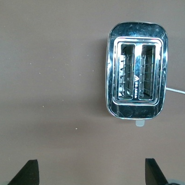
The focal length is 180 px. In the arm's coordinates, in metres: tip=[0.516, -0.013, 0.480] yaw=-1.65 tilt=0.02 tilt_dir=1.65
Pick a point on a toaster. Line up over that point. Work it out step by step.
Toaster: at (136, 76)
Going straight down, the gripper lands at: (102, 97)
Offset right in the picture: about 0.091 m
Offset up in the picture: about 0.072 m
Picture right, in the arm's axes = (cos(yaw), sin(yaw)) = (cos(-1.65), sin(-1.65)) = (-0.079, -0.997)
Picture up, in the arm's axes = (-sin(yaw), cos(yaw)) = (0.997, -0.079)
Move = offset right * picture right + offset up * picture up = 0.091 * (-0.079, -0.997) + 0.072 * (0.997, -0.079) = (0.065, -0.096) m
Target = tip + move = (0.516, -0.013) + (0.065, -0.096) = (0.581, -0.109) m
Distance to move = sqrt(0.065^2 + (-0.096)^2) = 0.116 m
Already lined up (within 0.02 m)? 0.116 >= 0.02, so no
